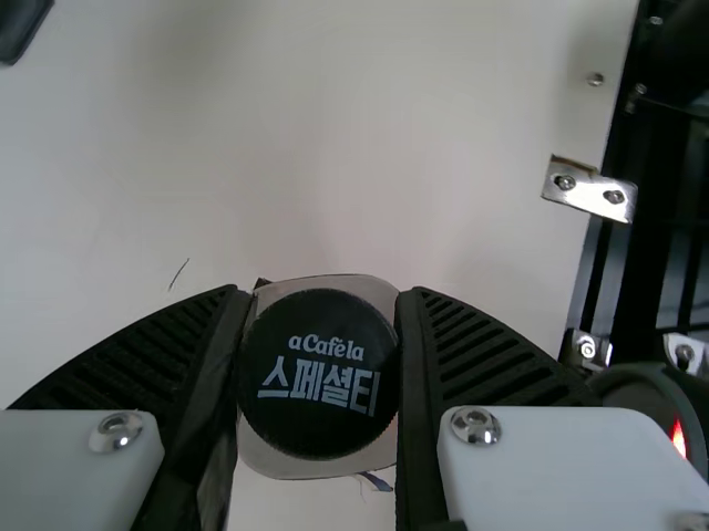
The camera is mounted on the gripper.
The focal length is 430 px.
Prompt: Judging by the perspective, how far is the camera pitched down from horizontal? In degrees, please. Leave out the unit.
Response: 79

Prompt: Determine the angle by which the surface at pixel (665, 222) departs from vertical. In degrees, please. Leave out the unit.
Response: 87

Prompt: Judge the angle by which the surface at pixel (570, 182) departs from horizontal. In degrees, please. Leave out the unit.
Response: 1

